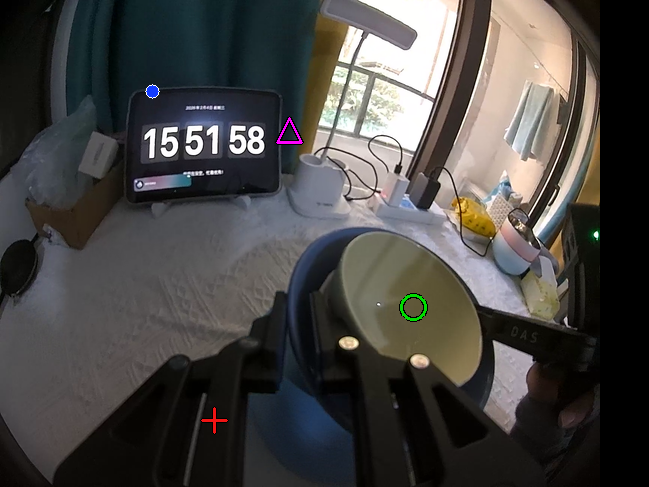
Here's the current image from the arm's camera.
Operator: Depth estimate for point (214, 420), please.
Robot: 4.3 centimeters
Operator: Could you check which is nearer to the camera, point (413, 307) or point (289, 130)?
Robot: Point (413, 307)
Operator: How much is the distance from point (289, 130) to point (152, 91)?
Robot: 23.9 centimeters
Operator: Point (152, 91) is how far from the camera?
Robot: 23.6 centimeters
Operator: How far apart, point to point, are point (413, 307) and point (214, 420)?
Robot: 15.3 centimeters
